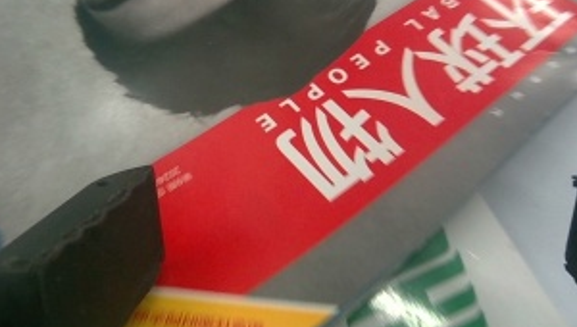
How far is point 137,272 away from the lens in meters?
0.08

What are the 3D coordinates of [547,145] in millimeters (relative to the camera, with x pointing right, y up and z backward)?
(105, 7, -160)

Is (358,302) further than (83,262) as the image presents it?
Yes

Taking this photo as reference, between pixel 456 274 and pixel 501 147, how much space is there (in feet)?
0.13

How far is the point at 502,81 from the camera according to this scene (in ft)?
0.43

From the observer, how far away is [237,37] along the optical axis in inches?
5.78

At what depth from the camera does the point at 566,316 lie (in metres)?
0.13

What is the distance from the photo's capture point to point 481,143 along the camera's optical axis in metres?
0.12

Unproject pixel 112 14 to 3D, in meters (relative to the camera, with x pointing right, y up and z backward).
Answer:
(-0.060, 0.052, -0.149)

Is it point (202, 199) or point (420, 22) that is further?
point (420, 22)

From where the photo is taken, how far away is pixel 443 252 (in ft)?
0.41

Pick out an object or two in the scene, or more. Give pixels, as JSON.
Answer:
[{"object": "red band", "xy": [401, 108]}]

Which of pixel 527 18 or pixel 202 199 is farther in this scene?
pixel 527 18

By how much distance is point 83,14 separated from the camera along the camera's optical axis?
0.489 feet

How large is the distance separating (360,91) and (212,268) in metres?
0.07

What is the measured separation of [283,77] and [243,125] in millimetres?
22

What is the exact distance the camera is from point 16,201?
11.4 cm

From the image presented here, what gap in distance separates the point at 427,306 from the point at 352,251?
2.9cm
